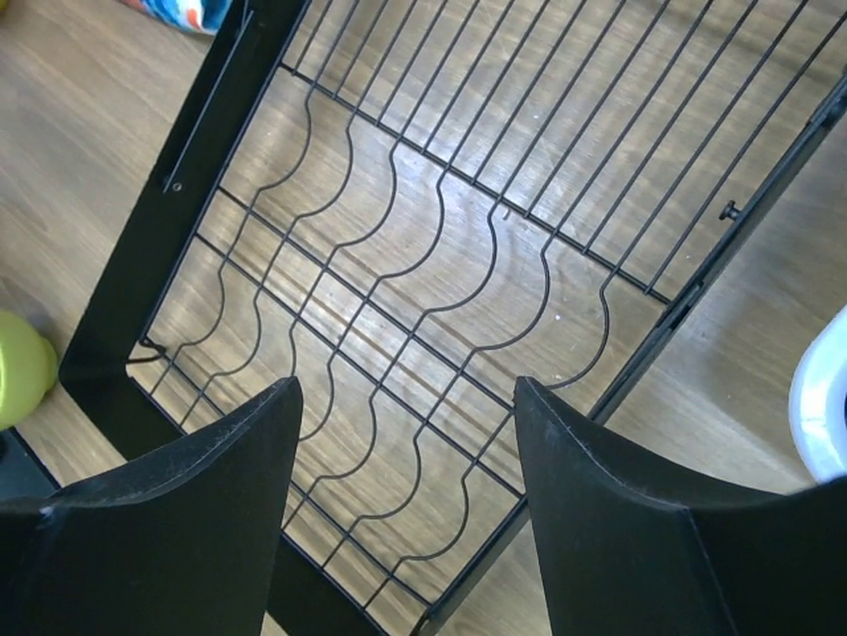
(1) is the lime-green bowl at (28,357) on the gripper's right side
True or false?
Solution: False
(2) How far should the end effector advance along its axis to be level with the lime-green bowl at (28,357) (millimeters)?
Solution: The lime-green bowl at (28,357) is 167 millimeters ahead.
